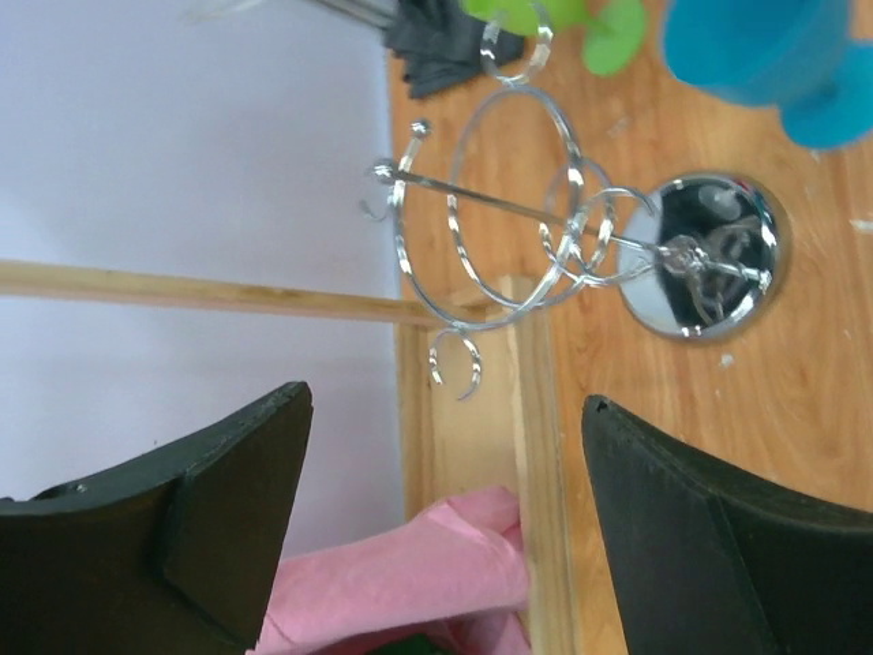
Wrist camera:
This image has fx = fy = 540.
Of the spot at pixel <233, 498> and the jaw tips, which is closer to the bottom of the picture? The spot at pixel <233, 498> is nearer the bottom of the picture than the jaw tips.
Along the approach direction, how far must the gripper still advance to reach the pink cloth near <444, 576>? The pink cloth near <444, 576> is 25mm ahead.
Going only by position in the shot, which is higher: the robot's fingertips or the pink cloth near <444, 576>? In the shot, the robot's fingertips appear higher than the pink cloth near <444, 576>.
